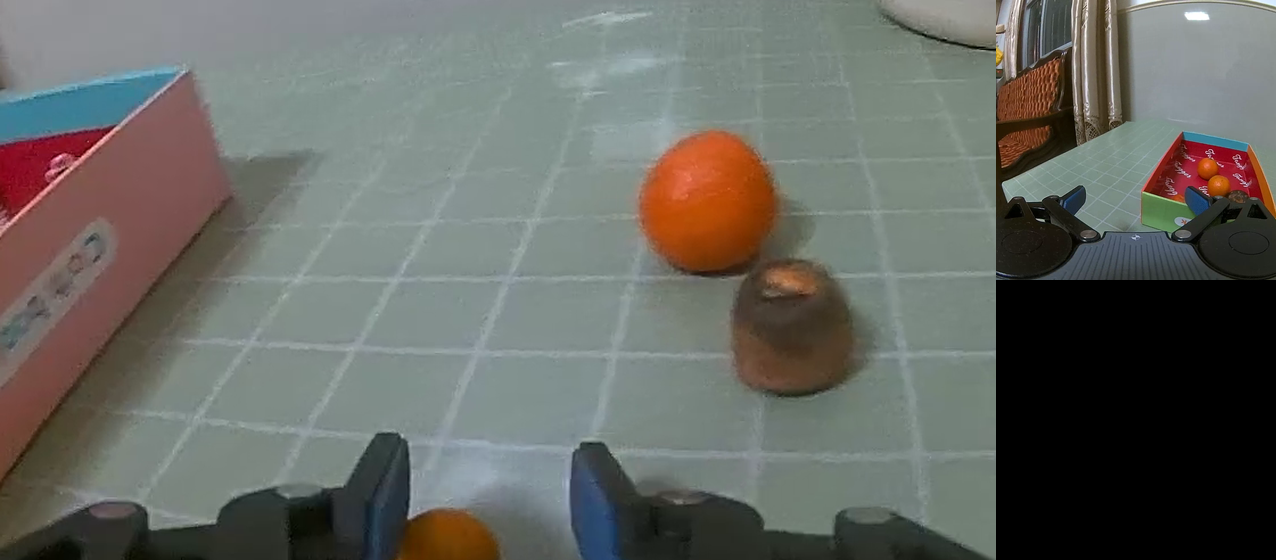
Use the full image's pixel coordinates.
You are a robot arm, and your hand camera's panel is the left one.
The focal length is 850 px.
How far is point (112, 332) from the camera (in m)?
0.263
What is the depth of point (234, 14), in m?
0.578
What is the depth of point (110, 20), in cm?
61.6
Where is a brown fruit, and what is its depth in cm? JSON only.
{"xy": [793, 327], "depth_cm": 17.2}
